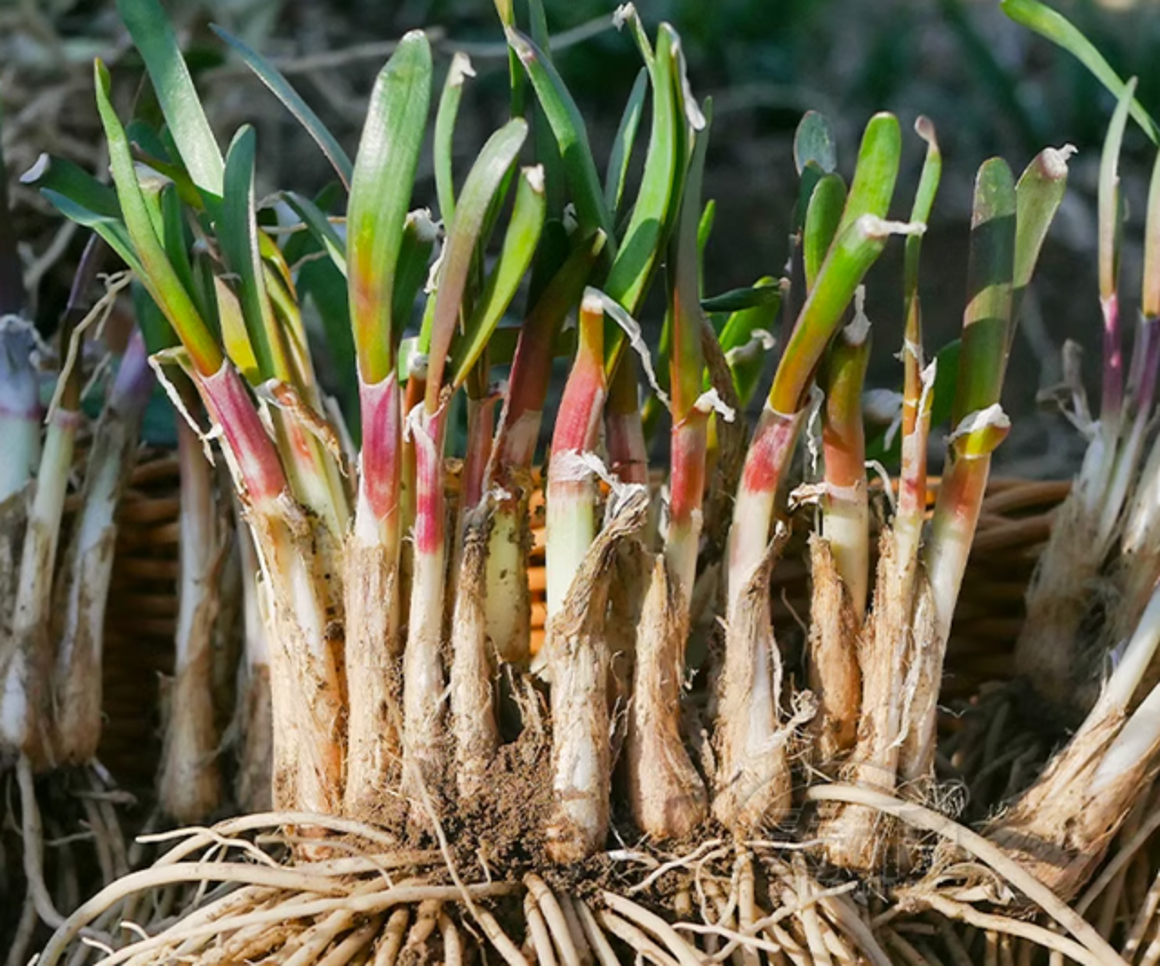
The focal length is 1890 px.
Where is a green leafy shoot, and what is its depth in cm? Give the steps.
Position in the image: (383, 198)
Endpoints: (361, 376), (412, 31)
Apparent size = sqrt((412 - 361)^2 + (376 - 31)^2) = 349 px
Actual size: about 7.0 cm
Depth = focal length * actual size / apparent size = 1890 * 7.0 / 349 = 37.9 cm
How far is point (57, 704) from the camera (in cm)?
47.2
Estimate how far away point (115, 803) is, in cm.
48.2
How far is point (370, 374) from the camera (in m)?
0.397
